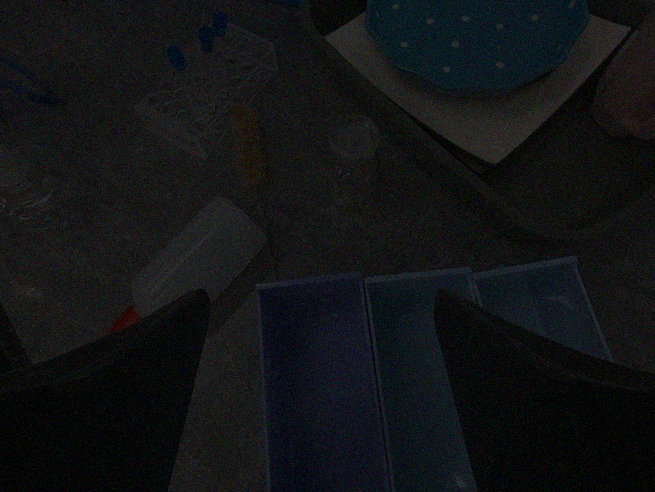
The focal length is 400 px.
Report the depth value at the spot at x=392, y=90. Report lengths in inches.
14.8 in
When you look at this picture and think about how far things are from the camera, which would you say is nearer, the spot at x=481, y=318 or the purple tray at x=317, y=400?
The spot at x=481, y=318
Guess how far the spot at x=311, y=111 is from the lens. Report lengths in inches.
16.2 in
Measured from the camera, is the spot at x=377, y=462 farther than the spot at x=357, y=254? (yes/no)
No
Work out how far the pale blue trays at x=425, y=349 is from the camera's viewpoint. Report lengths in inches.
12.8 in
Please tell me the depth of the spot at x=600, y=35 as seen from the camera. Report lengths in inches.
14.9 in
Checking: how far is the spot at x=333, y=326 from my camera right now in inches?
13.1 in
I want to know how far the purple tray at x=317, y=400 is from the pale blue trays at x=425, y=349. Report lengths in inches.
3.8 in
